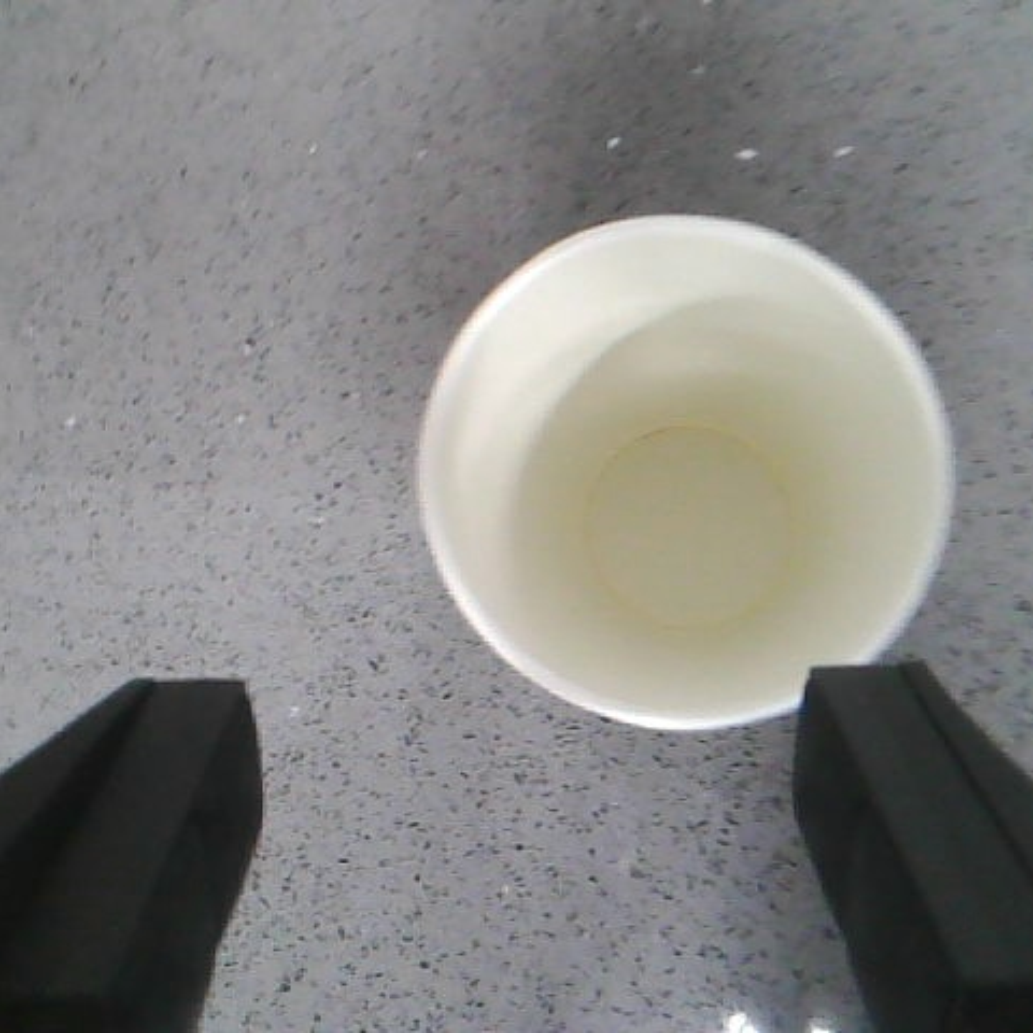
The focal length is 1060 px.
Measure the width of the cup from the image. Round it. 4 in
